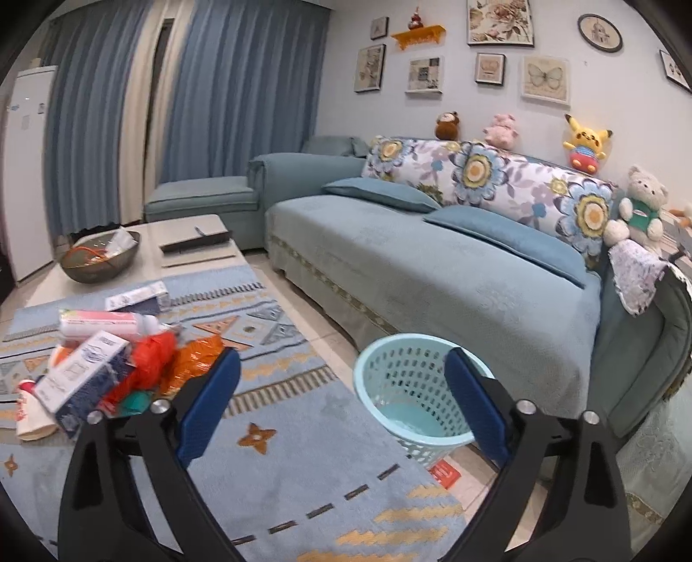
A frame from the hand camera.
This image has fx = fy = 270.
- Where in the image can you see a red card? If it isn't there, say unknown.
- x=445, y=471
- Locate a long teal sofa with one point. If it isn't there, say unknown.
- x=433, y=268
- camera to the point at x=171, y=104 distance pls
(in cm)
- 161.0 cm.
